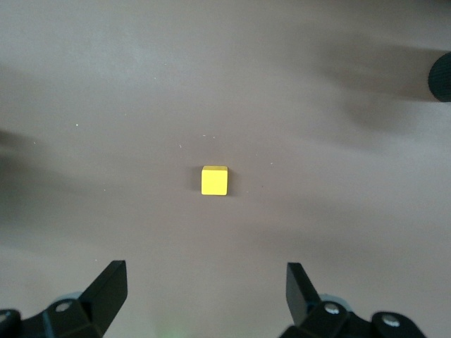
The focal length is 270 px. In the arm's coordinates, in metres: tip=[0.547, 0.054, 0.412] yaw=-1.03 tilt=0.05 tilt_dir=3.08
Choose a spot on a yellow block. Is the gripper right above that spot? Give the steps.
Yellow block: at (215, 175)
Spot straight below the gripper: (225, 170)
Gap right in the image ≈ -0.020 m
Gap up in the image ≈ -0.010 m
Image right, in the arm's axes = (cos(yaw), sin(yaw)) = (cos(-1.03), sin(-1.03)) = (0.515, -0.857)
Image up, in the arm's axes = (-sin(yaw), cos(yaw)) = (0.857, 0.515)
Move = gap right · image right + gap up · image up = -0.020 · (0.515, -0.857) + (-0.010) · (0.857, 0.515) = (-0.019, 0.012) m
Target = tip + move = (0.547, 0.054) + (-0.019, 0.012) = (0.528, 0.066) m
Length of the move = √((-0.019)² + 0.012²) = 0.022 m
Lined up (within 0.02 m)? 0.022 ≥ 0.02, so no
